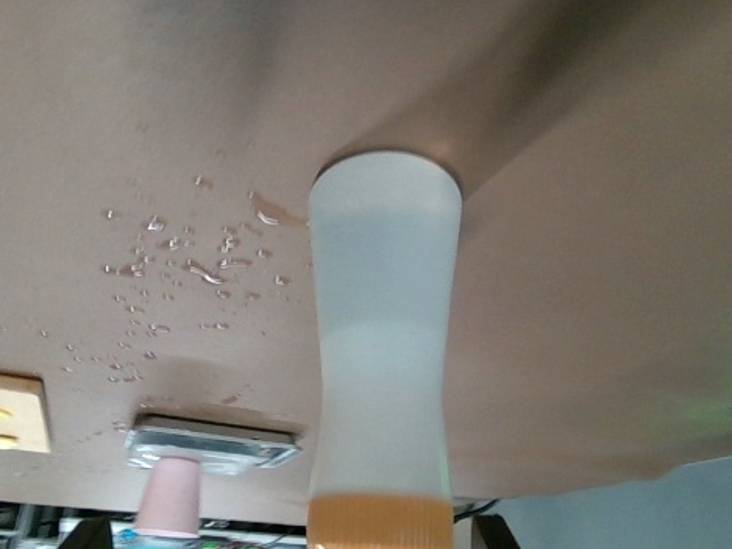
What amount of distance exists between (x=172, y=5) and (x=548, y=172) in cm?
16.7

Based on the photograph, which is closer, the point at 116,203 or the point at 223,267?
the point at 116,203

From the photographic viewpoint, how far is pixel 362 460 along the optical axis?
21.4 centimetres

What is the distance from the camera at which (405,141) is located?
0.256 metres

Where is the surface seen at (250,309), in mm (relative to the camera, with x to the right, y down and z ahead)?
(-79, 24, 410)

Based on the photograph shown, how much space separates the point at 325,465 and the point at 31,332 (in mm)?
345

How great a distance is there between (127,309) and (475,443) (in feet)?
1.633

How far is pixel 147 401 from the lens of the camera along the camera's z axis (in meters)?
0.635

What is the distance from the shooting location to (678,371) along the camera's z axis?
49.8 centimetres

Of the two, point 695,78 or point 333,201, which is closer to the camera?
point 695,78

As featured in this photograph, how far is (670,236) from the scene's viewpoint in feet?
1.032

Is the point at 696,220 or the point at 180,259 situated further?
the point at 180,259

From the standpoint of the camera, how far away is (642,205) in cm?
29.2

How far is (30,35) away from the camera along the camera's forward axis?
0.207 meters

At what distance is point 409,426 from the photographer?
0.222 meters

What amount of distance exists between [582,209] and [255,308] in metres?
0.217

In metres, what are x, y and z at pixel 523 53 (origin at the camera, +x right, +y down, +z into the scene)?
(0.054, -0.076, 0.214)

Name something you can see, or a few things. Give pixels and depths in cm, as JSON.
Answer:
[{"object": "bottle", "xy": [383, 379], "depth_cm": 22.8}]
